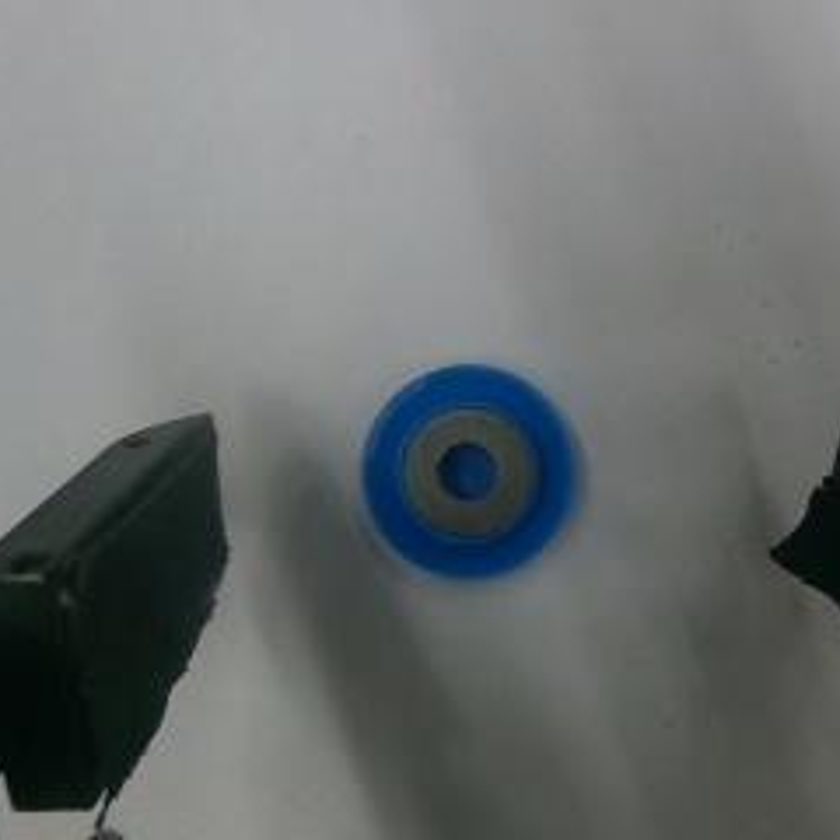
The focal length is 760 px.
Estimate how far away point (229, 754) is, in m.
0.113
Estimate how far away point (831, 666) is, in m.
0.111
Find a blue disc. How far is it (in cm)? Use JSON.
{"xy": [474, 393], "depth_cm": 10.8}
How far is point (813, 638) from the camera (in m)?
0.112
